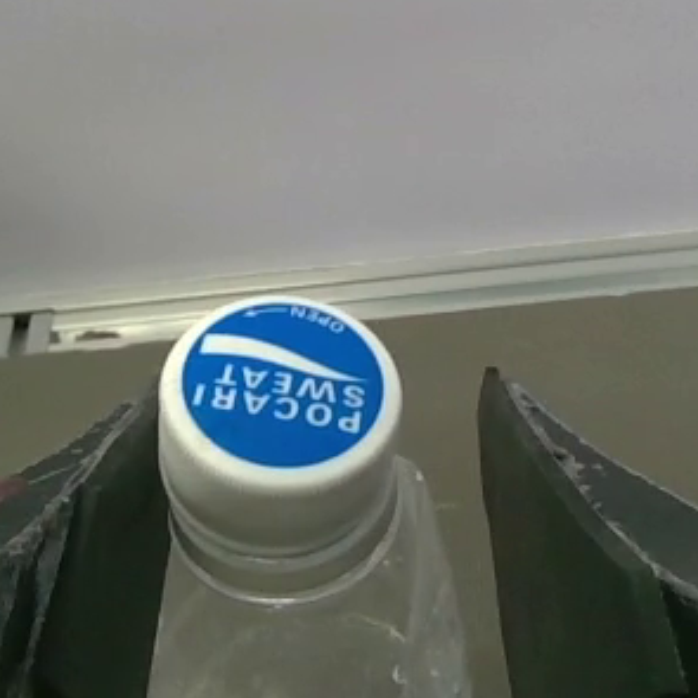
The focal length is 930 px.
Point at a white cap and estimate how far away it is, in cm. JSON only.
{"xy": [275, 391], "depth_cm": 11.8}
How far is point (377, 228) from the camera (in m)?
0.465
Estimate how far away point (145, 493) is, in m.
0.118
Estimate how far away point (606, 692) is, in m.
0.080
